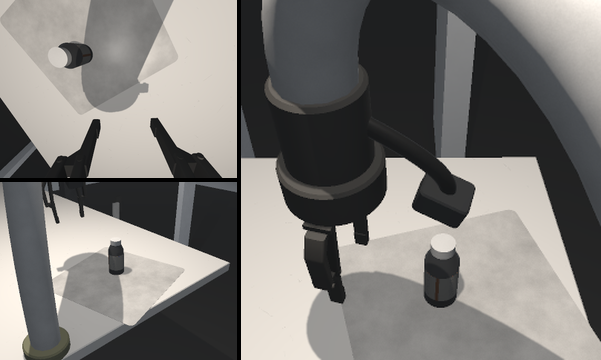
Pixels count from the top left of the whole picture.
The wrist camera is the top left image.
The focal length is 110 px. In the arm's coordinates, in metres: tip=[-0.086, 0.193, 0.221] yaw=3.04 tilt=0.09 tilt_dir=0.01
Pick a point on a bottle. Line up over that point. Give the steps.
Bottle: at (70, 55)
Going straight down, the gripper lands at: (126, 84)
Error right in the picture ~ -0.087 m
Error up in the picture ~ 0.077 m
Picture right, in the arm's axes = (cos(yaw), sin(yaw)) = (cos(3.04), sin(3.04)) = (-0.995, 0.101)
Picture up, in the arm's axes = (-sin(yaw), cos(yaw)) = (-0.101, -0.995)
Move = error right * picture right + error up * picture up = -0.087 * (-0.995, 0.101) + 0.077 * (-0.101, -0.995) = (0.079, -0.085) m
New position = tip + move = (-0.086, 0.193) + (0.079, -0.085) = (-0.007, 0.108) m
Length of the move = sqrt(0.079**2 + (-0.085)**2) = 0.116 m
Lined up to begin with (within 0.02 m)? 0.116 >= 0.02, so no
